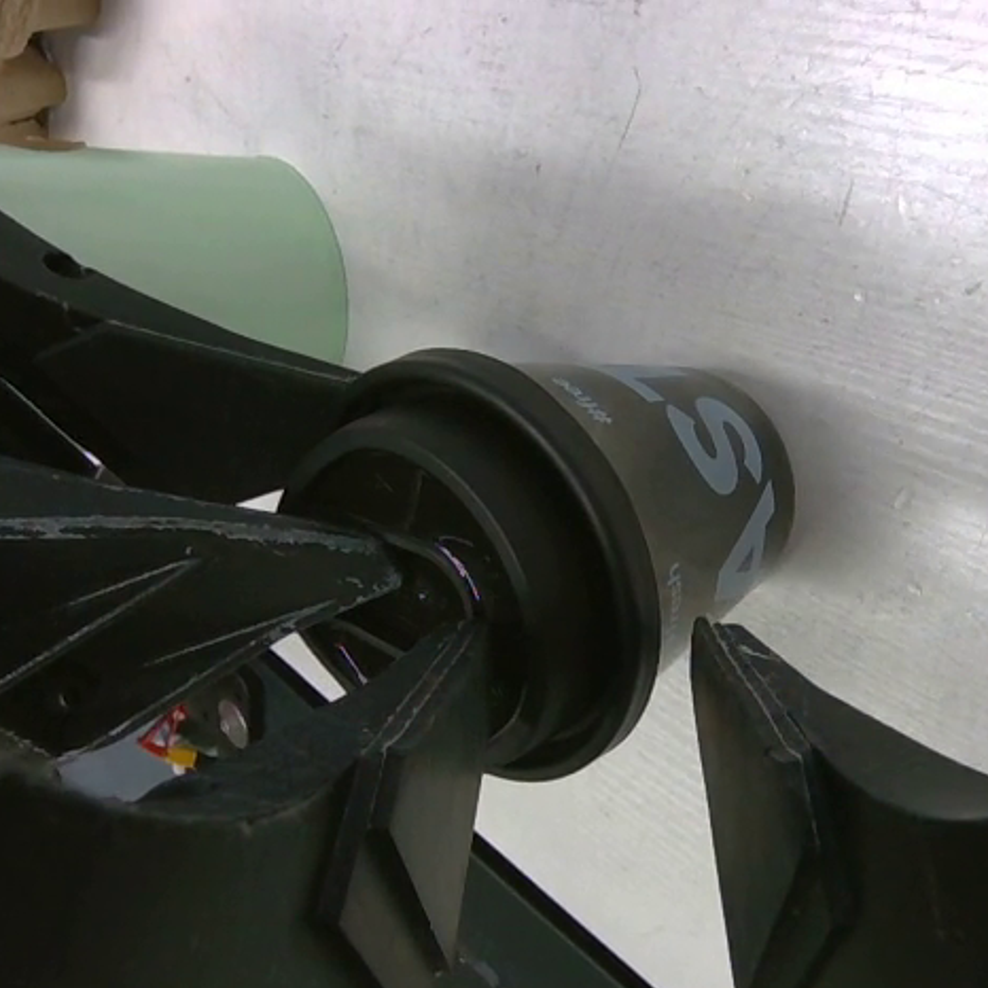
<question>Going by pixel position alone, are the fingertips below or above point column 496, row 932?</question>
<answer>In the shot, the fingertips are above point column 496, row 932.</answer>
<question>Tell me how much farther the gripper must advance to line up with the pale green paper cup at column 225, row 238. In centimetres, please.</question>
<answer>17.7 centimetres along the approach axis.</answer>
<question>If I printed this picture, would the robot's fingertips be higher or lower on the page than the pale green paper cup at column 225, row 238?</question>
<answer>In the picture, the robot's fingertips appear lower than the pale green paper cup at column 225, row 238.</answer>
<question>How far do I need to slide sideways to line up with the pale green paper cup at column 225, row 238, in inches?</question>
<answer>Roughly 5.0 inches left for the pale green paper cup at column 225, row 238.</answer>
